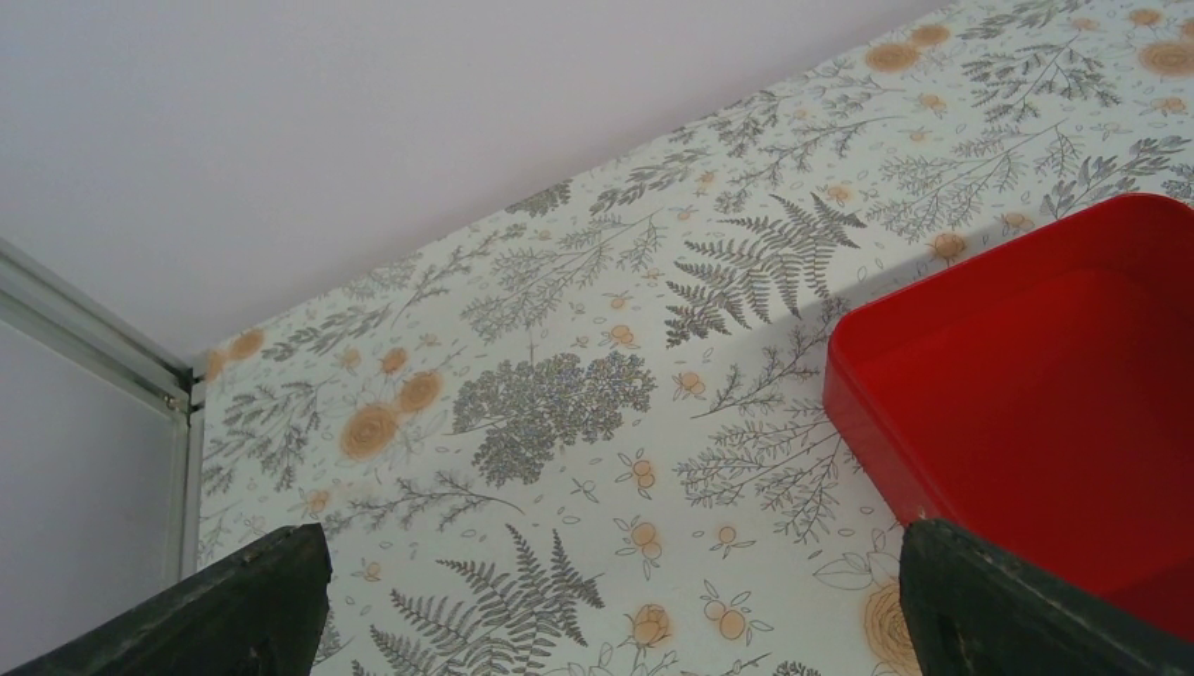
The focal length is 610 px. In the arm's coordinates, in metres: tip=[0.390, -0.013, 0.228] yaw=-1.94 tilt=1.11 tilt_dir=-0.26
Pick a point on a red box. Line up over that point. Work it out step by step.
Red box: pixel (1008, 373)
Going straight down, the gripper lands: below the picture
Error right in the picture ~ 0.165 m
Error up in the picture ~ 0.145 m
Picture right, in the arm's axes = (cos(yaw), sin(yaw)) = (cos(-1.94), sin(-1.94)) = (-0.361, -0.933)
Picture up, in the arm's axes = (-sin(yaw), cos(yaw)) = (0.933, -0.361)
Move = error right * picture right + error up * picture up = 0.165 * (-0.361, -0.933) + 0.145 * (0.933, -0.361) = (0.076, -0.206) m
New position = tip + move = (0.390, -0.013) + (0.076, -0.206) = (0.466, -0.219) m
Length of the move = sqrt(0.076**2 + (-0.206)**2) = 0.220 m
Lined up already (within 0.02 m)? 0.220 >= 0.02, so no
